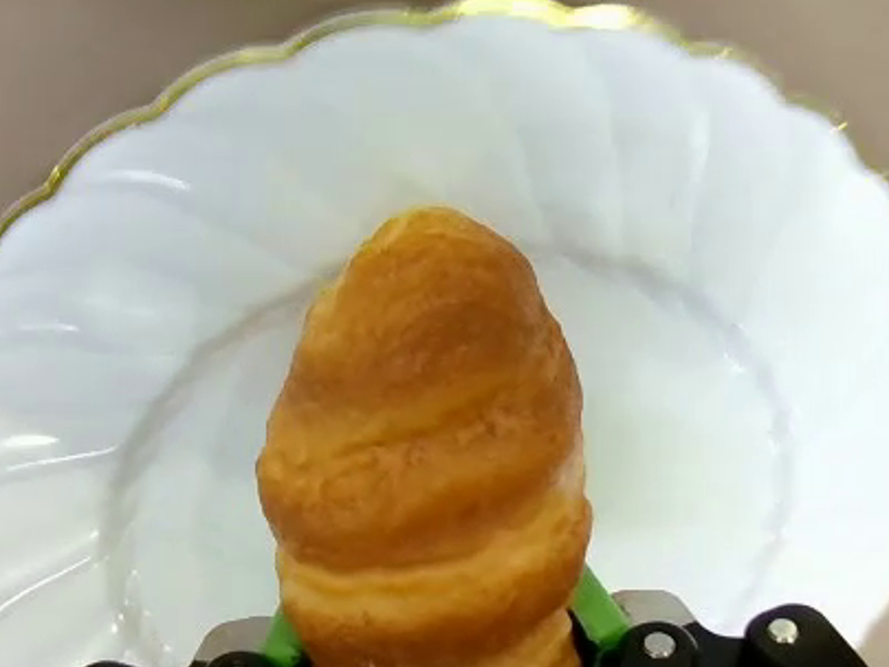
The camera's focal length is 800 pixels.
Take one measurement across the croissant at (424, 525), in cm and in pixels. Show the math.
Real size ≈ 4.6 cm
Edge pixels: (273, 537), (591, 513)
Apparent size = √((591 - 273)² + (537 - 513)²) = 319 px
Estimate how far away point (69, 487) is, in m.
0.135
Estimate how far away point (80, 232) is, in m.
0.112
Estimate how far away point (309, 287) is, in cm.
12.1
